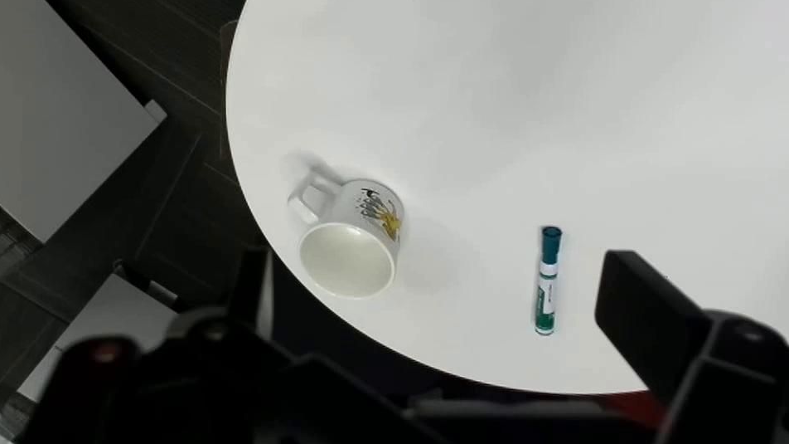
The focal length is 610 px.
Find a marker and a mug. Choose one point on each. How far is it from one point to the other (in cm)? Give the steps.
Marker: pixel (551, 232), depth ≈ 57.6 cm
Mug: pixel (349, 212), depth ≈ 55.6 cm
Offset across the image ≈ 19.3 cm
Depth offset = 57.6 - 55.6 = 2.0 cm
Distance = √(offset across the image² + depth offset²) = √(19.3² + 2.0²) = 19.4 cm
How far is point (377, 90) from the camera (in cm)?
55.0
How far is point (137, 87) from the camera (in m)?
1.499
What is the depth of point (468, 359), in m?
0.719
